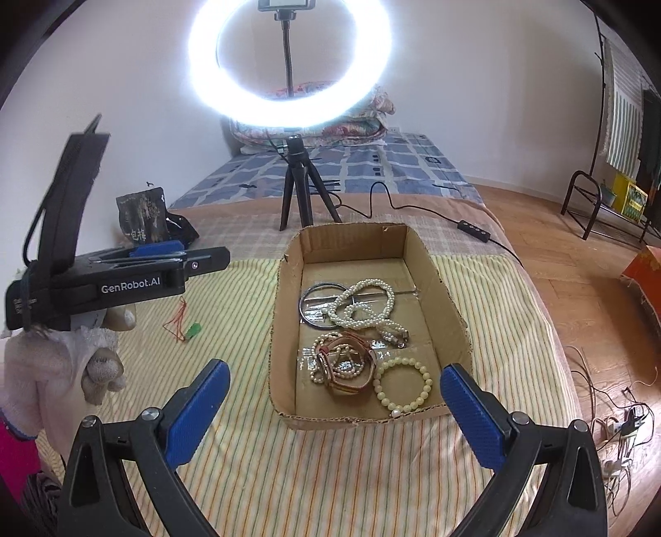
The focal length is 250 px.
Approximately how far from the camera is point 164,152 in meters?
0.659

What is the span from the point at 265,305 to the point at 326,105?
28.8cm

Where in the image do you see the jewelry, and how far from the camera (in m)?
(351, 323), 0.287 m

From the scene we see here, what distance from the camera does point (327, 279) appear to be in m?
0.357

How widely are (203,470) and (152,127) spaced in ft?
3.097

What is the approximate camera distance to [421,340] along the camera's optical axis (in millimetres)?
275

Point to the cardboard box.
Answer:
(450, 306)

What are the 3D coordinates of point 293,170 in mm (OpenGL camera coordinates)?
(-60, 180, -359)

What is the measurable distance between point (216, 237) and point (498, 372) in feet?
1.778

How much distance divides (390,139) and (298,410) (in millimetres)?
1331

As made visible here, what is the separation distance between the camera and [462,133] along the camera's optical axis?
1.262 m

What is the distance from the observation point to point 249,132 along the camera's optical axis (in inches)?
38.61

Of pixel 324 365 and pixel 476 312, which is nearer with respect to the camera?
pixel 324 365

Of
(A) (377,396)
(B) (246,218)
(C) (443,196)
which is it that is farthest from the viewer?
(C) (443,196)

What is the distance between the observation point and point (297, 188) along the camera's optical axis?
369mm

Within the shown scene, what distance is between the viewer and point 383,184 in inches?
26.06

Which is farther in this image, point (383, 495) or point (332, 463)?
point (332, 463)

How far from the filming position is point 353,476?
181 mm

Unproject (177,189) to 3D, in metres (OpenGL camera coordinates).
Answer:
(-0.582, 0.367, -0.774)
